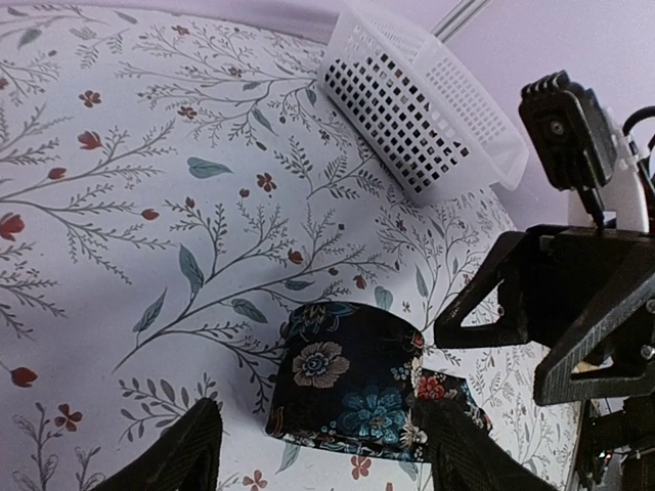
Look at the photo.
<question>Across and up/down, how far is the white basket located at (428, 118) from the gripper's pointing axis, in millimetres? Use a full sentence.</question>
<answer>The sideways and vertical offset from the gripper's axis to the white basket located at (428, 118) is 91 millimetres to the right and 61 millimetres up.</answer>
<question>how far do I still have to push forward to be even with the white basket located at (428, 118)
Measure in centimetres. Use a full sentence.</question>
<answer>The approach depth from the fingertips to the white basket located at (428, 118) is about 24.7 centimetres.</answer>
